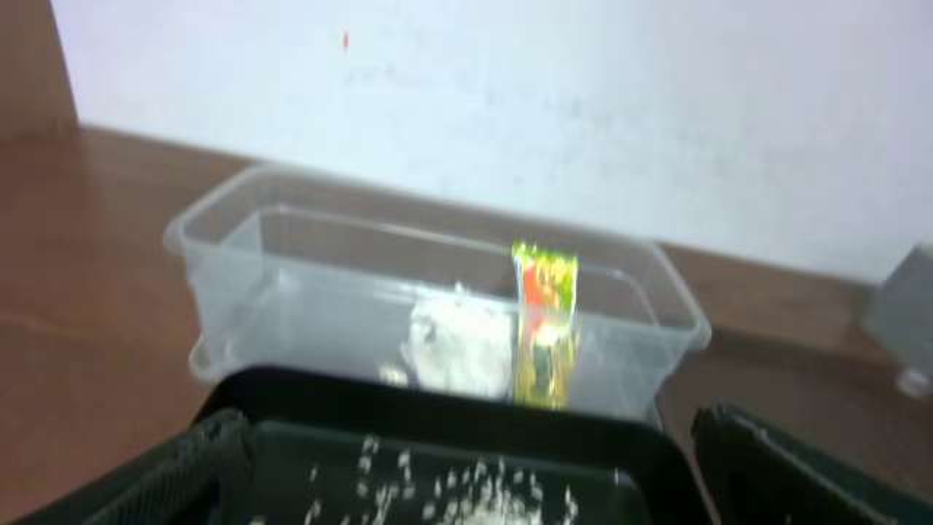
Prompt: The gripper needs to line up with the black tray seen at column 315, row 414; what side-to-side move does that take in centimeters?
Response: 9.3 to the left

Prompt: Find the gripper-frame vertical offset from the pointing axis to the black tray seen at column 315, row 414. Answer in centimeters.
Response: 13.6 down

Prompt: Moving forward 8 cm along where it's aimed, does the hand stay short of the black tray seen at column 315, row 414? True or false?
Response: True

